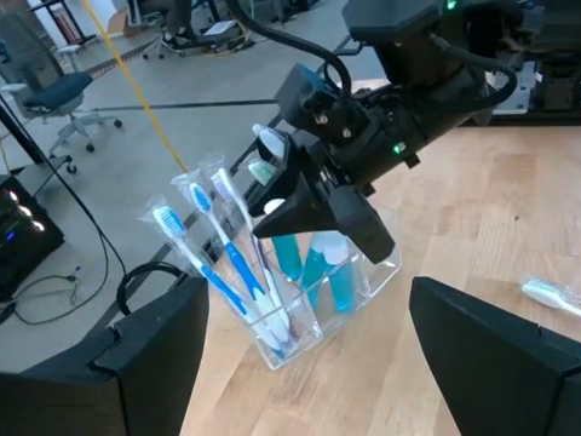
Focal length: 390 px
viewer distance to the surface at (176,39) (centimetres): 450.4
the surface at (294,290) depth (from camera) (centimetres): 37.4
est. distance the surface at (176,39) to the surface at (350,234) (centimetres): 493.1
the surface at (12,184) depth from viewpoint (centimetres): 205.3
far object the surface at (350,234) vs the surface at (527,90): surface at (527,90)
